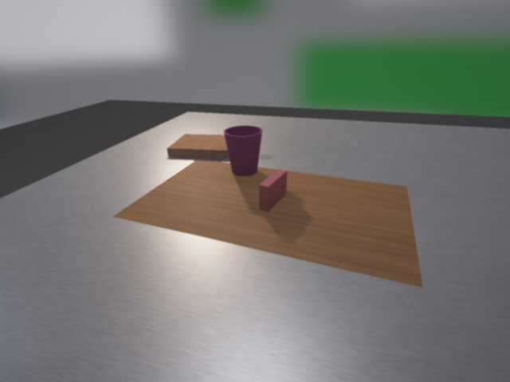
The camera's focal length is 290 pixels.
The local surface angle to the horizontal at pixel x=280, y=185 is 90 degrees.
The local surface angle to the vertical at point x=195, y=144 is 90 degrees.
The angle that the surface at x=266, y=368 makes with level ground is 0 degrees.
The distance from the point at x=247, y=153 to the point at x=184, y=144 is 22 cm.
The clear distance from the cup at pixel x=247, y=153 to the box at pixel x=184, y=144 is 5 cm.
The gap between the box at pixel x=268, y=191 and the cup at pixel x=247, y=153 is 8 cm.
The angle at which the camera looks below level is 28 degrees.
